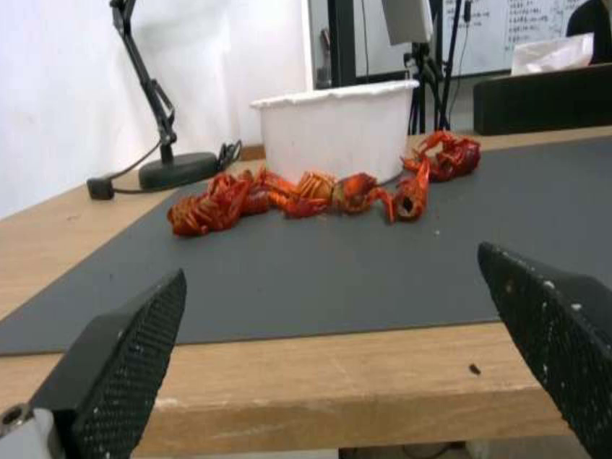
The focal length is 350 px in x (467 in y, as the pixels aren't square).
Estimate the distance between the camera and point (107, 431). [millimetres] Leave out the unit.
73
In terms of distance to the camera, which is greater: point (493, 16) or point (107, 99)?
point (493, 16)
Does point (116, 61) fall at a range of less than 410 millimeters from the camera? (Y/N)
N
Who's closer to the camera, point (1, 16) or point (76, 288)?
point (76, 288)
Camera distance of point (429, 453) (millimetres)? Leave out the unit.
1088
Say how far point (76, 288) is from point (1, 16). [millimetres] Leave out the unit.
732
